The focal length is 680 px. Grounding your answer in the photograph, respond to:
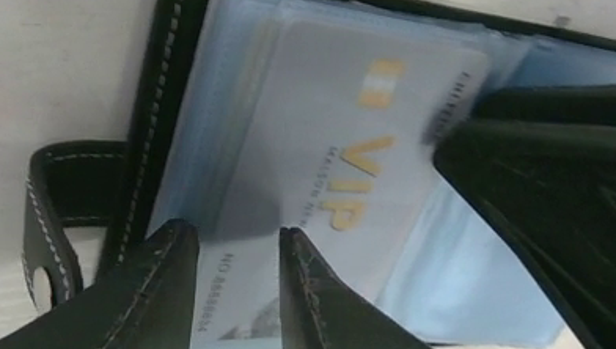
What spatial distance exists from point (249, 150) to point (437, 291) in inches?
3.12

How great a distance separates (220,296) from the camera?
0.164 metres

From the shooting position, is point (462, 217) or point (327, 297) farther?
point (462, 217)

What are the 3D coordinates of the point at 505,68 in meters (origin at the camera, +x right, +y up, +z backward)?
(0.047, 0.025, -0.165)

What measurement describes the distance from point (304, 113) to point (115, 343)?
0.251 ft

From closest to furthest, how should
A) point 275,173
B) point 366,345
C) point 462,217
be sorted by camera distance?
point 366,345, point 275,173, point 462,217

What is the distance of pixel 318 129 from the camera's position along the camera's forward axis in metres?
0.149

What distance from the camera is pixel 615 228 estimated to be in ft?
0.451

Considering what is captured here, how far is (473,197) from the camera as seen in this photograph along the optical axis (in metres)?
0.155

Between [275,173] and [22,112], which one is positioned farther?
[275,173]

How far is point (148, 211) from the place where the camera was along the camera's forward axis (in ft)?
0.480

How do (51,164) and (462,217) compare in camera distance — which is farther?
(462,217)

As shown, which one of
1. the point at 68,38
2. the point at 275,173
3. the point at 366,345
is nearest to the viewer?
the point at 366,345

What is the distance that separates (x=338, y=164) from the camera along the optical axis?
6.15 inches

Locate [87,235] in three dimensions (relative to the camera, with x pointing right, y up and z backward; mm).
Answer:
(-48, -13, -146)

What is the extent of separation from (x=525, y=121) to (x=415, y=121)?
27mm

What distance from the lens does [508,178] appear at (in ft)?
0.486

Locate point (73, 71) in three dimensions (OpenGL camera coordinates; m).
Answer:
(-0.046, 0.020, -0.128)

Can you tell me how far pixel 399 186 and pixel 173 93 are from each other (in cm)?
6.2

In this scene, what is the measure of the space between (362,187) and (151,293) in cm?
7.4

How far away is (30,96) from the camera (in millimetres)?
127

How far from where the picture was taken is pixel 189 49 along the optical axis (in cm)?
13.2
